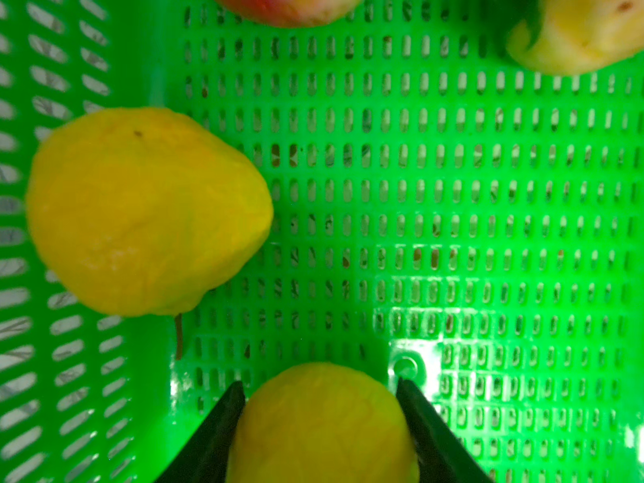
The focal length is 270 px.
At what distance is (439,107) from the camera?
9.8cm

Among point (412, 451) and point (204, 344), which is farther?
point (204, 344)

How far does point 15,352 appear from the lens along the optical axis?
0.069 m

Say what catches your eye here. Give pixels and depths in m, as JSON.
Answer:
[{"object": "small yellow fruit", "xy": [323, 430], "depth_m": 0.069}]

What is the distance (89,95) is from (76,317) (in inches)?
2.52

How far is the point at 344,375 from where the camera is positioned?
82 millimetres

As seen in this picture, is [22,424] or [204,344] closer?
[22,424]

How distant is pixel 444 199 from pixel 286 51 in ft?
0.249

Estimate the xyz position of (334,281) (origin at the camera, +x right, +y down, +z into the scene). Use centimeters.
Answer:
(0.5, 1.4, 10.4)

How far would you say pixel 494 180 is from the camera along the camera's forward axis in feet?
0.331

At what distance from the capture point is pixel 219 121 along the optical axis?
0.331 ft

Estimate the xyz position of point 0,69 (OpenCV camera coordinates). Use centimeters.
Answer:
(-7.7, -3.9, 6.5)

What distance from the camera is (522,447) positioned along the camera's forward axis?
0.108 metres

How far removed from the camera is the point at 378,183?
0.101 m

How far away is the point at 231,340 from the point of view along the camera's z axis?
105 mm

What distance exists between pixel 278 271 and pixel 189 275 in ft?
0.136

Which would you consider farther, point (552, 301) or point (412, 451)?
point (552, 301)

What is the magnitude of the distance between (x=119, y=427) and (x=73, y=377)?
2.6 cm
